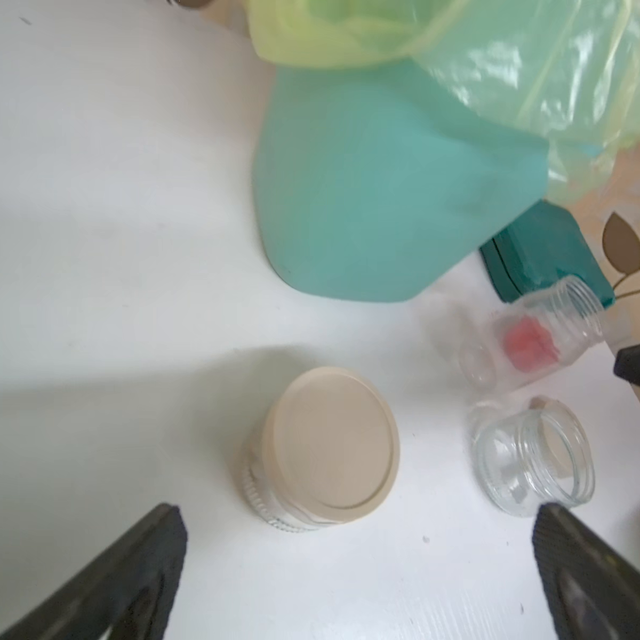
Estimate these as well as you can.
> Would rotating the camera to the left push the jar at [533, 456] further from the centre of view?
yes
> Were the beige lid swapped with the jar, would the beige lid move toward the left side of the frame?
no
